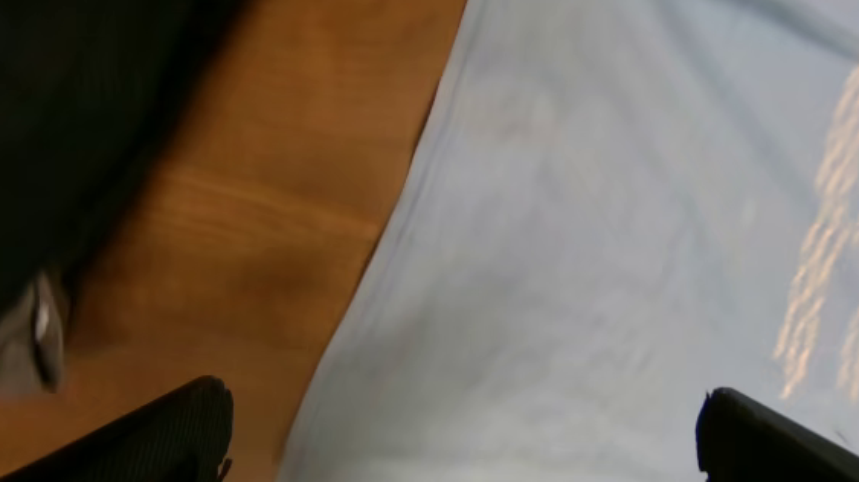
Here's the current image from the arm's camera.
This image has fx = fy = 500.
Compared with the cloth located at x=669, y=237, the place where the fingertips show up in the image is lower.
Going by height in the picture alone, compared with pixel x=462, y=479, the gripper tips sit higher.
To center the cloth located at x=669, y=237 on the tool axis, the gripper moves 119 millimeters right and 61 millimeters down.
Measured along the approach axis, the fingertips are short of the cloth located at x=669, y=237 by 191 millimeters.
